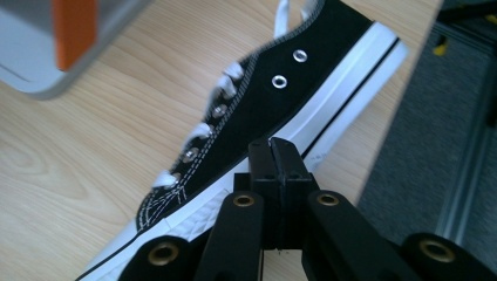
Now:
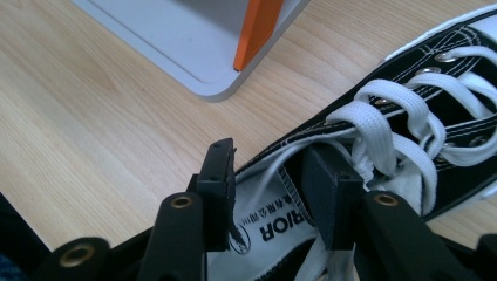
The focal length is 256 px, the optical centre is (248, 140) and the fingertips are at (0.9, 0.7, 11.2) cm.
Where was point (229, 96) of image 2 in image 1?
[58, 94]
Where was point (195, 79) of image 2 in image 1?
[19, 78]
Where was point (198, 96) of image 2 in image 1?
[25, 94]
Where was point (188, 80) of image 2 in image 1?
[12, 79]
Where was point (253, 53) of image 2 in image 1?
[76, 56]
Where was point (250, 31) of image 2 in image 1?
[61, 34]
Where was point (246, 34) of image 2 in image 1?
[59, 37]
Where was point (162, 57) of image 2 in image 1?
out of view
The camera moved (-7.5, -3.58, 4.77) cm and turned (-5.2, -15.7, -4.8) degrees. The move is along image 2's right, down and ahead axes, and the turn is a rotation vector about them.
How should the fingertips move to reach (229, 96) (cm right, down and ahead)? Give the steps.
Same point in image 1: (58, 94)
Lens distortion: small
With the camera's turn undone = (58, 94) rotated by (5.2, 15.7, 4.8) degrees = (152, 67)
Shift in x = 152 - 229 = -77 px
Pixels from centre = 152 - 248 = -96 px
Depth = (focal length * move right - pixels from centre * move ahead) / shift = (256 * (-7.5) - (-96) * 4.77) / (-77) = (-1920 - (-457.92)) / (-77) = -1462.08 / (-77) = 19.0 cm
Right of the camera = (x - centre x) * depth / focal length = (229 - 248) * 19.0 / 256 = -1.4 cm
Down from the camera = (y - centre y) * depth / focal length = (96 - 140) * 19.0 / 256 = -3.3 cm
Offset = (right, down, depth) - fingertips = (-1.4, -3.3, 19.0) - (0.9, 0.7, 11.2) = (-2.3, -4.0, 7.8) cm
Between the fingers? no
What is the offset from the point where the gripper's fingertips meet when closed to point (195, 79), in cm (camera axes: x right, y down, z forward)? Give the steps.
Same point in image 1: (19, 78)
Lens distortion: small
With the camera's turn undone = (19, 78) rotated by (5.2, 15.7, 4.8) degrees = (124, 52)
Shift in x = 124 - 195 = -71 px
Pixels from centre = 124 - 248 = -124 px
Depth = (focal length * move right - pixels from centre * move ahead) / shift = (256 * (-7.5) - (-124) * 4.77) / (-71) = (-1920 - (-591.48)) / (-71) = -1328.52 / (-71) = 18.7 cm
Right of the camera = (x - centre x) * depth / focal length = (195 - 248) * 18.7 / 256 = -3.9 cm
Down from the camera = (y - centre y) * depth / focal length = (79 - 140) * 18.7 / 256 = -4.5 cm
Offset = (right, down, depth) - fingertips = (-3.9, -4.5, 18.7) - (0.9, 0.7, 11.2) = (-4.8, -5.2, 7.5) cm
Between the fingers? no
